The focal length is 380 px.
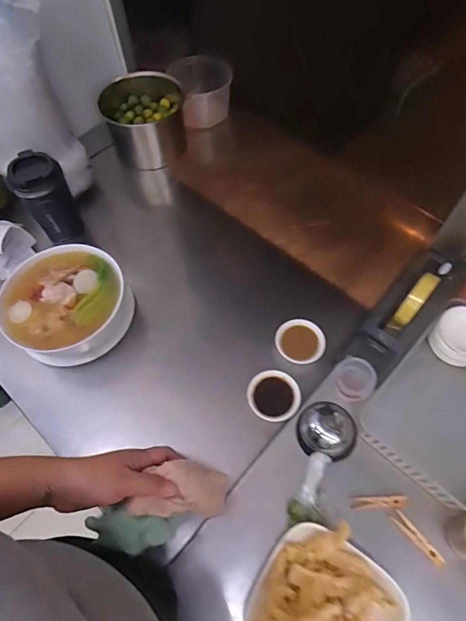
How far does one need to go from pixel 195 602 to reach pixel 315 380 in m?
0.327

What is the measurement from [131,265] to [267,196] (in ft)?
1.056

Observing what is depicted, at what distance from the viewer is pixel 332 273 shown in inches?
27.35

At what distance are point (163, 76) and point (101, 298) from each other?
0.547 m

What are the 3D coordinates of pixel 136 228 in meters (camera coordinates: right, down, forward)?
(-0.205, -0.175, 0.813)

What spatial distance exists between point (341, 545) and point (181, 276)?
0.577 metres

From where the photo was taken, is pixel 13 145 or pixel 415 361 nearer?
pixel 415 361

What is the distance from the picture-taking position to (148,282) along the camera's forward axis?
0.874m

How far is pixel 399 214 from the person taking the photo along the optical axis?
2.543 feet

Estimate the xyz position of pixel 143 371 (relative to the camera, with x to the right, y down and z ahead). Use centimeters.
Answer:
(-24.7, 16.9, 105.6)

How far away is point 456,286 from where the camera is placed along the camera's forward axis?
54.2cm

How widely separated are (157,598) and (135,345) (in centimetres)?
66.5

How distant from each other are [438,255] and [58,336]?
56.6 centimetres

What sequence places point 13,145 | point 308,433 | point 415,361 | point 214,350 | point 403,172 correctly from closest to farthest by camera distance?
1. point 308,433
2. point 415,361
3. point 13,145
4. point 403,172
5. point 214,350

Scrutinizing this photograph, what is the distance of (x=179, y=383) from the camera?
105.1cm

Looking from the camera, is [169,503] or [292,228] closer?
[169,503]

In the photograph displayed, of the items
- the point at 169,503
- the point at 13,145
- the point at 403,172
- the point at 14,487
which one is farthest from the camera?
the point at 403,172

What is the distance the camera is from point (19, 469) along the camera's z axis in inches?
14.56

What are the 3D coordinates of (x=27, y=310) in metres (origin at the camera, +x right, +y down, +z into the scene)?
(-0.309, 0.001, 0.575)

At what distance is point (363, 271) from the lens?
2.258ft

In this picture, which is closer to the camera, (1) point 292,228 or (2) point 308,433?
(2) point 308,433

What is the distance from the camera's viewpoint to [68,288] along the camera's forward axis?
58.6 centimetres

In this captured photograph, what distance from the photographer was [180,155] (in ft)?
2.709
